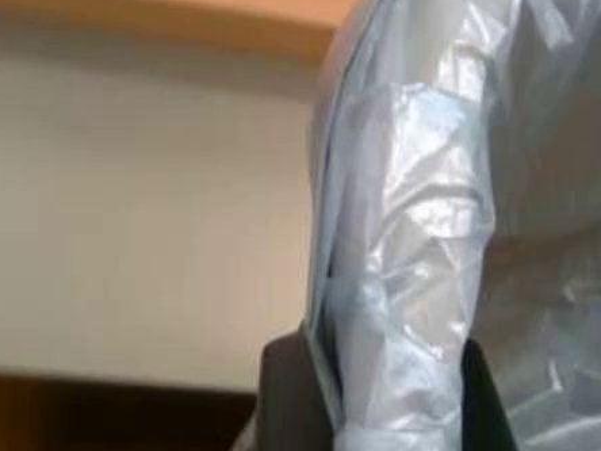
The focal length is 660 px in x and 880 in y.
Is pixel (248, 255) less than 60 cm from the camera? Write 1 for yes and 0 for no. 1
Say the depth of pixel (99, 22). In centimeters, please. About 27.9 cm
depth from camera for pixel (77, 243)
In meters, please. About 0.327 m
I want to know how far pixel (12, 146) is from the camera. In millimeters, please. About 306 mm
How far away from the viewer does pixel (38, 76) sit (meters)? About 0.294 m
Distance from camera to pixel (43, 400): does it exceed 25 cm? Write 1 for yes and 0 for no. 1
